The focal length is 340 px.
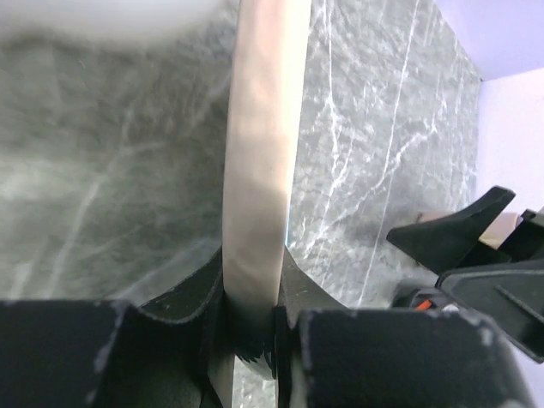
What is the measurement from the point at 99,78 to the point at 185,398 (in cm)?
17.4

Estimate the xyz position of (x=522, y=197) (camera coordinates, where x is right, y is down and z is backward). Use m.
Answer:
(0.502, -0.013, -0.667)

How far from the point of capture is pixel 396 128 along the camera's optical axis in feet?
1.407

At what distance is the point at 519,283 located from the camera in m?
0.211

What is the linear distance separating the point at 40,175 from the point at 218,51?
139 mm

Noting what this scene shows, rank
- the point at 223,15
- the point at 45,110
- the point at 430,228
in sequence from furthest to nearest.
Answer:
1. the point at 430,228
2. the point at 223,15
3. the point at 45,110

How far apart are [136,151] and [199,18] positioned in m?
0.102

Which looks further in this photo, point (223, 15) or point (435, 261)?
point (435, 261)

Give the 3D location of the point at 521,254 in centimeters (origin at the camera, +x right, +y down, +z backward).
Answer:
(20.8, 4.2, -27.7)

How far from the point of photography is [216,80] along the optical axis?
0.761 feet

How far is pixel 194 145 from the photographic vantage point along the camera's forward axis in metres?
0.220

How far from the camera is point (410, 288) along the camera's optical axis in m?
0.459

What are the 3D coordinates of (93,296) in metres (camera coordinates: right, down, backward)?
(-0.095, 0.049, -0.177)

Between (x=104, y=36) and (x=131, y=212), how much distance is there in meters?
0.096

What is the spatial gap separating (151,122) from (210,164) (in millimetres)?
47

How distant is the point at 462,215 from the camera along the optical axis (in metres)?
0.303

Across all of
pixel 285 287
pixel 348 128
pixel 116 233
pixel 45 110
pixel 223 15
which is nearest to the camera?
pixel 285 287

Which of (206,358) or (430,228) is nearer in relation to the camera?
(206,358)

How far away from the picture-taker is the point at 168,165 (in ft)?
0.679

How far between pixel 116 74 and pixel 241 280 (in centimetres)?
15.7

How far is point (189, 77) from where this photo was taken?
0.711 feet

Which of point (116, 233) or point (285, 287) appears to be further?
point (116, 233)

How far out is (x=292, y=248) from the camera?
0.288 metres
